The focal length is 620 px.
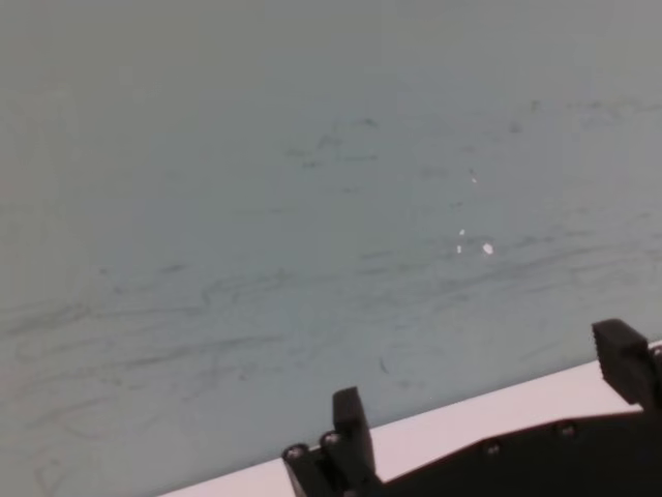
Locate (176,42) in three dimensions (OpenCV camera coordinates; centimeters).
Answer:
(-10.7, -14.4, 41.5)

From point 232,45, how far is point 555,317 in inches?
13.78

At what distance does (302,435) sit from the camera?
1.611 feet

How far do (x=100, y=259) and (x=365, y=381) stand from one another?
0.725 feet

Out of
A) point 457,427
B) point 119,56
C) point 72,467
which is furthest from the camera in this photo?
point 457,427

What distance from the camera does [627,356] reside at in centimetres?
18.7

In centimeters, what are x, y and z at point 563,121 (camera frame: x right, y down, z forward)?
(18.6, -11.4, 51.8)

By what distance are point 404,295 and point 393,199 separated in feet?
0.257

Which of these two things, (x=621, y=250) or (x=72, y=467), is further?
(x=621, y=250)

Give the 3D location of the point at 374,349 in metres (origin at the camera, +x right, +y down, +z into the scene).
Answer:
(0.029, 0.072, 0.498)

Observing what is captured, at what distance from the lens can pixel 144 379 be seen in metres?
0.445

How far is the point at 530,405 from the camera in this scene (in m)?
0.503

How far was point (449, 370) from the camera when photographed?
1.716 feet

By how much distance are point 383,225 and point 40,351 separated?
258 mm

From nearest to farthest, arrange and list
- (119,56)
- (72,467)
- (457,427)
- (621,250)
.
(119,56) < (72,467) < (457,427) < (621,250)

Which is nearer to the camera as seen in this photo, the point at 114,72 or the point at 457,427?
the point at 114,72

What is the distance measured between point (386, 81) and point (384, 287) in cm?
15.7

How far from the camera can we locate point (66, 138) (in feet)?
1.325

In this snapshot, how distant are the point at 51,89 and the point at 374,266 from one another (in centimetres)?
25.5

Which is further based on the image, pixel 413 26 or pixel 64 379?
pixel 413 26

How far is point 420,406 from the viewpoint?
520 mm

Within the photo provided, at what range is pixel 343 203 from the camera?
470 mm

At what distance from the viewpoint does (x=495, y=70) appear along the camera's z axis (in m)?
0.491
